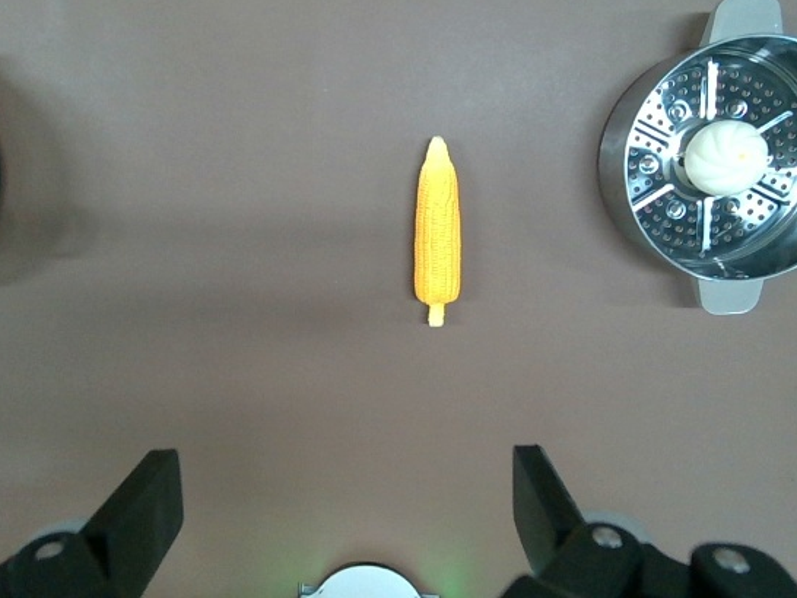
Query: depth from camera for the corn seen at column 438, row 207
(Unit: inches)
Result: 23.6
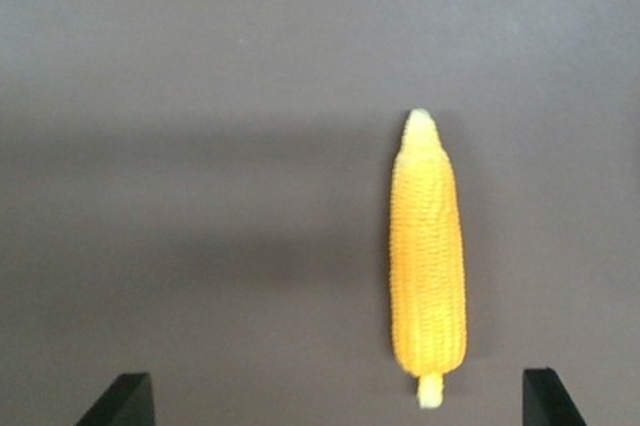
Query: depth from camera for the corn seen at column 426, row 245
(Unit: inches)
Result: 16.2
